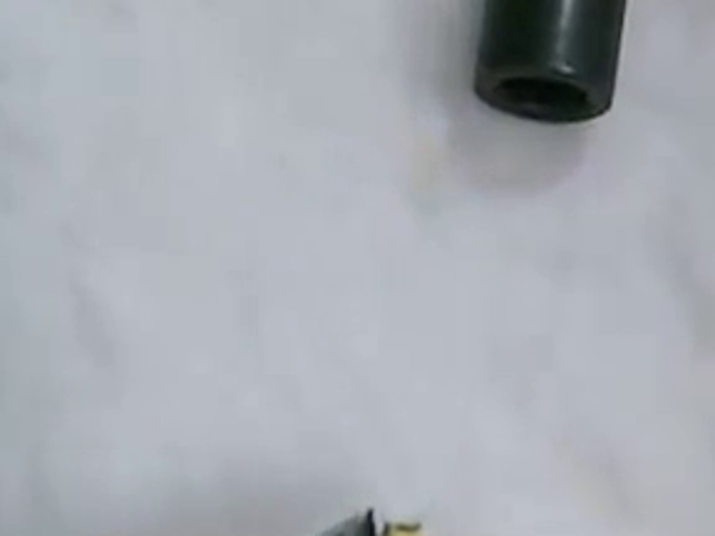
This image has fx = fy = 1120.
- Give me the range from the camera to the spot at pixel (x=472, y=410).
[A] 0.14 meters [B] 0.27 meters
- [A] 0.14 meters
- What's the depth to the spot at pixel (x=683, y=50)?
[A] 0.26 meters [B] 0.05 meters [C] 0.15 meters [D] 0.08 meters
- [C] 0.15 meters
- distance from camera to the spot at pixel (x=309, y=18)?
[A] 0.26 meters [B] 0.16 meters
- [B] 0.16 meters
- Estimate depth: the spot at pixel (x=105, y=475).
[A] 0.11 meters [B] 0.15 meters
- [B] 0.15 meters
